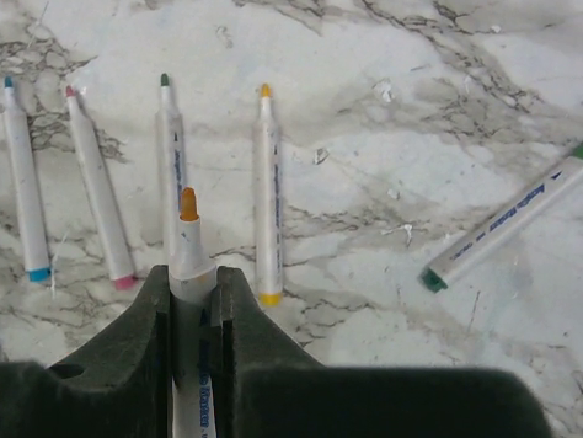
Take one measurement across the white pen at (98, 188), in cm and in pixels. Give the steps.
Physical size ~ 11.0 cm
Opposite edges: (72, 87), (125, 288)
Apparent size = sqrt((125 - 72)**2 + (288 - 87)**2) = 208 px
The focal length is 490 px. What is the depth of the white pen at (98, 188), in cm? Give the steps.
Distance = focal length * physical size / apparent size = 490 * 11.0 / 208 = 25.9 cm
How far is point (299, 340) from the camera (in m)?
0.26
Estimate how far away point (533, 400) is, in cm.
3.4
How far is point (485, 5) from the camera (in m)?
0.23
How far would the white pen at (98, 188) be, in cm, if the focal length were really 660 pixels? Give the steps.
Distance = focal length * physical size / apparent size = 660 * 11.0 / 208 = 34.9 cm
